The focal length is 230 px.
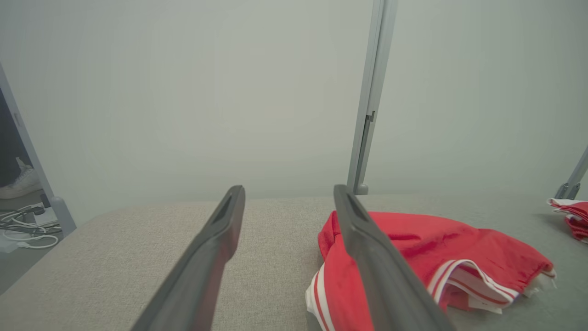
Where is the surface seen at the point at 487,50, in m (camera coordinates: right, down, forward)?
(0.592, -0.387, 0.662)

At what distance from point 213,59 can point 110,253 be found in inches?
19.80

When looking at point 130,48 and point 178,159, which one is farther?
point 178,159

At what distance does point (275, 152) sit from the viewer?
72.2 cm

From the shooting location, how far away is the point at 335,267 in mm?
209

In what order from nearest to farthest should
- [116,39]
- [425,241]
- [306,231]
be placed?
1. [425,241]
2. [306,231]
3. [116,39]

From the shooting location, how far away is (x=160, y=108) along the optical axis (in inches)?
24.53

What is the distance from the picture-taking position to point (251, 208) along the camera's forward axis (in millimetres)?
440

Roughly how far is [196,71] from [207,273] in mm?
659

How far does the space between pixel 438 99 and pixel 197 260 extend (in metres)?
0.859

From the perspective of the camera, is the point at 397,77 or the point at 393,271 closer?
the point at 393,271

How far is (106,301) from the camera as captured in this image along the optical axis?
247 mm

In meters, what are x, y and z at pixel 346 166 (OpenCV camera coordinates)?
(0.177, -0.034, 0.776)

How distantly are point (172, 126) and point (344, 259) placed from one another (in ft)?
2.066

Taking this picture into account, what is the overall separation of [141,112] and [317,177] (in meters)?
0.561

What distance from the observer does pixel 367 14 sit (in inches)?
23.23

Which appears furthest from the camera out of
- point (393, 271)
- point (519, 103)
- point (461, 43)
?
point (519, 103)

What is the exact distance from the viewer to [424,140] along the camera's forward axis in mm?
774

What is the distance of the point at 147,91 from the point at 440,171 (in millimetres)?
997

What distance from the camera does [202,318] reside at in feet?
0.193

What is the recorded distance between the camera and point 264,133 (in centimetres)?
69.2

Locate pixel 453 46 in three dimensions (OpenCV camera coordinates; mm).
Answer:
(471, -385, 650)

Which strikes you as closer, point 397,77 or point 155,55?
point 155,55
